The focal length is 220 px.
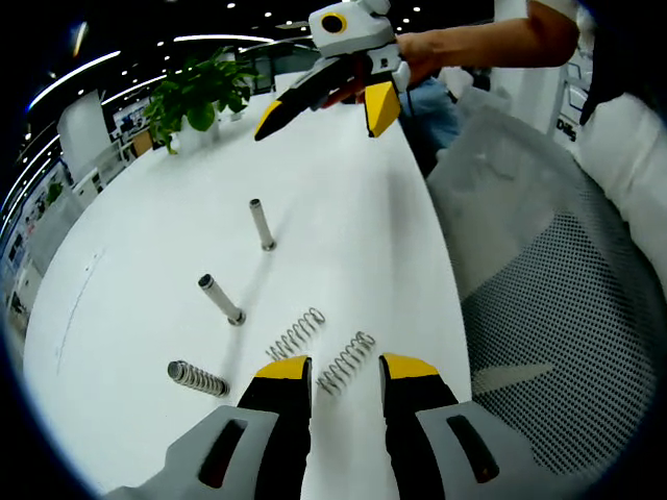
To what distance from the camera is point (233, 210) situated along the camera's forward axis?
27.7cm

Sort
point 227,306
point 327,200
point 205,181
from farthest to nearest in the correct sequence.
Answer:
point 205,181, point 327,200, point 227,306

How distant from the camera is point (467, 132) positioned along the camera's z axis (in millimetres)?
243

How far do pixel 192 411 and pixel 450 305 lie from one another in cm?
24.3

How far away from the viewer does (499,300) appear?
0.580 ft

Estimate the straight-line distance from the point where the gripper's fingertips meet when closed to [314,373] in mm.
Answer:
48

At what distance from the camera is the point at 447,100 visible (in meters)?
0.695

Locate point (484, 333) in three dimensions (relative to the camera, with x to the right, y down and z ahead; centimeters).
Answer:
(14.3, 8.0, 17.7)

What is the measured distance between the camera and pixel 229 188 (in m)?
0.323

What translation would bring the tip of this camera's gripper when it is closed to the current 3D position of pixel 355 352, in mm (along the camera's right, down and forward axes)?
(7, 16, 40)

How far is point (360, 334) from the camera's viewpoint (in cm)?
16.4

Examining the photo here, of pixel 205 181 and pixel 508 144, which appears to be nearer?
pixel 508 144

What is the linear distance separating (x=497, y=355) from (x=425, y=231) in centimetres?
15.9

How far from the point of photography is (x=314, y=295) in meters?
0.191

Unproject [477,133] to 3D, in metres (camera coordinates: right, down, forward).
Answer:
(0.186, -0.164, 0.226)

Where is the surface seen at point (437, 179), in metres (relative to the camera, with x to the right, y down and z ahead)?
(0.147, -0.114, 0.303)

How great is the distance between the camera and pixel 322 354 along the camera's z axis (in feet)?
0.509

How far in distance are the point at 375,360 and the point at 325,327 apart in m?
0.048

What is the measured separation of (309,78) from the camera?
0.177 metres

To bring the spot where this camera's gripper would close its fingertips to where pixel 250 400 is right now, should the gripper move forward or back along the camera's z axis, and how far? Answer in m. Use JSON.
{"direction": "back", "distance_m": 0.051}

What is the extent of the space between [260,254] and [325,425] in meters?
0.175

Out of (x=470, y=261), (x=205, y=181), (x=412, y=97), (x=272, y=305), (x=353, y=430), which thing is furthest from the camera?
(x=412, y=97)

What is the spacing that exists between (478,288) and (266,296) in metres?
0.219

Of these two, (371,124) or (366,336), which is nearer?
(371,124)

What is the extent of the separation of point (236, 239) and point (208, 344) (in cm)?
12.9

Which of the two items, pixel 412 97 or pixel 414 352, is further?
pixel 412 97

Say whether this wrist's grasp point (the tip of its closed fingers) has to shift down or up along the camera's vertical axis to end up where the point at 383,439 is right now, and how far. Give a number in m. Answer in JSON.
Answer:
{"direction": "down", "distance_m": 0.068}
